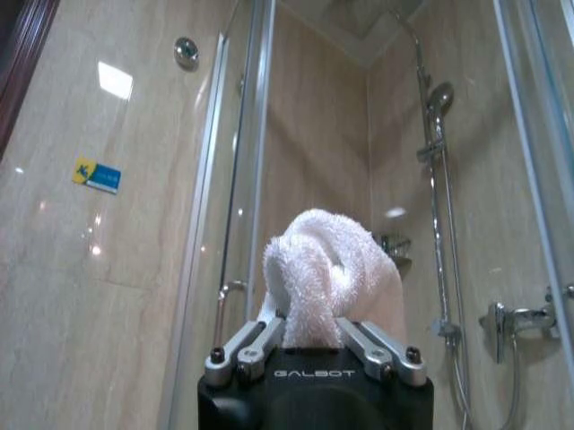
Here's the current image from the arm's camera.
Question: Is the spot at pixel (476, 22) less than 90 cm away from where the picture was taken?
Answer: no

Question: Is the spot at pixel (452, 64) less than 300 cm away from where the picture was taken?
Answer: yes

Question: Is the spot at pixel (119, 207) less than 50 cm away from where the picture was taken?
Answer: no

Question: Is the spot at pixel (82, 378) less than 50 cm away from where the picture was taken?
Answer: no

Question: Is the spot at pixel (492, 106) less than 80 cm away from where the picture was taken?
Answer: no

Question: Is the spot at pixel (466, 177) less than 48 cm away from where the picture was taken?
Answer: no

